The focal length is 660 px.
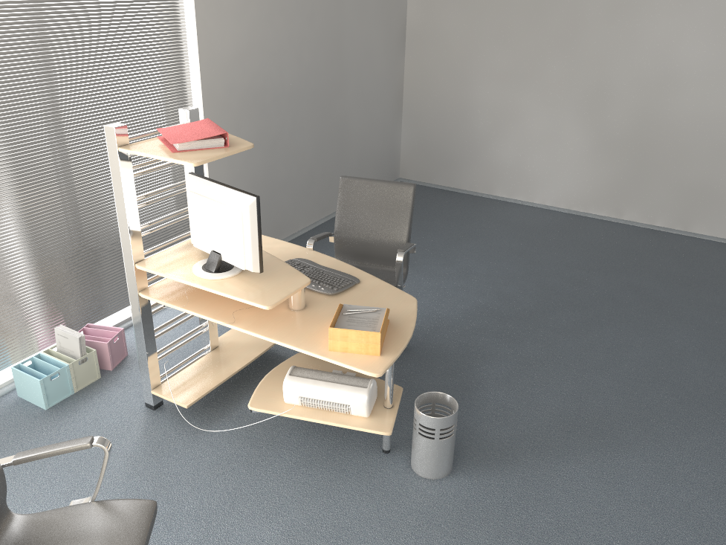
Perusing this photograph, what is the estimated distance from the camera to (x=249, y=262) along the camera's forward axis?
3.06m

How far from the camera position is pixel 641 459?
3350 millimetres

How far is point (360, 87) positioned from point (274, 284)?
3.80 m

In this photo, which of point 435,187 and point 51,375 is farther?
point 435,187

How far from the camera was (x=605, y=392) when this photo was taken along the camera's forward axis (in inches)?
153

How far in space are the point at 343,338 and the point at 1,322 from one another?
2.16m

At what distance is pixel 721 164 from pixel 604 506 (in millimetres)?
4061

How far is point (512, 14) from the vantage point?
6.32m

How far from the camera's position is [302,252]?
3.83m

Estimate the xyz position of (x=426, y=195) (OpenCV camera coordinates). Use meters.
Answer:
(0.69, -0.84, 7.14)

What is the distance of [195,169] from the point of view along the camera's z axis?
3.48m

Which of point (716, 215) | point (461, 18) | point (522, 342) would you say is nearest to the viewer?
point (522, 342)

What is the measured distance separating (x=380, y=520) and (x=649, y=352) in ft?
7.58

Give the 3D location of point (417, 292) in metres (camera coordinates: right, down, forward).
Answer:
(0.42, 0.15, 5.02)

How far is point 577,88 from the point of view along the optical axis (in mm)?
6261

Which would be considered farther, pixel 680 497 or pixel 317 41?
pixel 317 41

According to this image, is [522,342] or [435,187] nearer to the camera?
[522,342]

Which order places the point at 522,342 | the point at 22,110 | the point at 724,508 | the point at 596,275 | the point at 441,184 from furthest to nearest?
the point at 441,184 > the point at 596,275 > the point at 522,342 > the point at 22,110 > the point at 724,508

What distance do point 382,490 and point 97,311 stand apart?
2318mm

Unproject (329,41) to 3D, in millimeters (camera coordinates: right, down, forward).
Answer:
(-292, -2020, 5766)

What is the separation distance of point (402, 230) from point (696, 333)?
87.6 inches

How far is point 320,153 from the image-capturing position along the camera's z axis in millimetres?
6054

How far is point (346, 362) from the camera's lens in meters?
2.78
